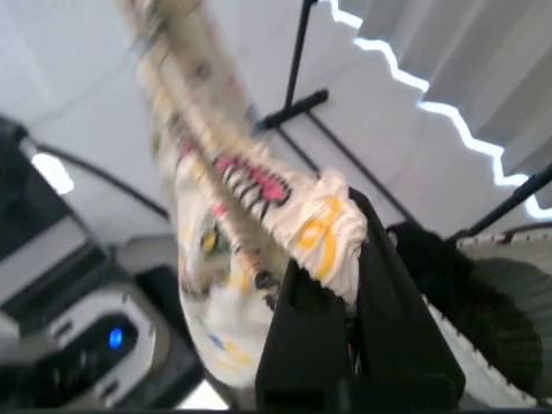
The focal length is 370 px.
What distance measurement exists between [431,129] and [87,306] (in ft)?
4.29

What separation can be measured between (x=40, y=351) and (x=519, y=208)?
1.42 m

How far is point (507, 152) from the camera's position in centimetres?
126.2

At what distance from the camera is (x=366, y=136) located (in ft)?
4.46

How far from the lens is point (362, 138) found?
53.31 inches

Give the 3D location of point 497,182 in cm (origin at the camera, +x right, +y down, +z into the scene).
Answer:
(81.8, -9.2, 131.0)

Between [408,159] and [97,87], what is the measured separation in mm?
1116

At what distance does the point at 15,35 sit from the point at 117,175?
2.275ft

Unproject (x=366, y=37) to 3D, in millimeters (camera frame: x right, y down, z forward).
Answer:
(377, -706, 1517)

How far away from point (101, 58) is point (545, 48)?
1.44 m

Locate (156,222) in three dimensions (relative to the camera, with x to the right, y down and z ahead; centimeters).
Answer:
(-34.2, 4.5, 110.8)

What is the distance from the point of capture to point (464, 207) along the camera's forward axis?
1.26 metres

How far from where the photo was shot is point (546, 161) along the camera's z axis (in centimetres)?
115.0

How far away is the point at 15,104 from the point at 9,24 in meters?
0.38

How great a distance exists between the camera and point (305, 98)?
1.36m

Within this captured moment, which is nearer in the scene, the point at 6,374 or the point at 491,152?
the point at 6,374

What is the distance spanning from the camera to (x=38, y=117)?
3.982 ft

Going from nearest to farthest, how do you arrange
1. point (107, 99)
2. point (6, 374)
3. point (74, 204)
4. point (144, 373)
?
point (6, 374) → point (144, 373) → point (74, 204) → point (107, 99)

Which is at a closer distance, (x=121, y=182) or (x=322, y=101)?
(x=121, y=182)

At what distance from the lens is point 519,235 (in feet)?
2.20

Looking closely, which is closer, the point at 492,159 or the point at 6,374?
the point at 6,374

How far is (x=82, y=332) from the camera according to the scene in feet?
1.70

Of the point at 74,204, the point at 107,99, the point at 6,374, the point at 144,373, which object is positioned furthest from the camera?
the point at 107,99
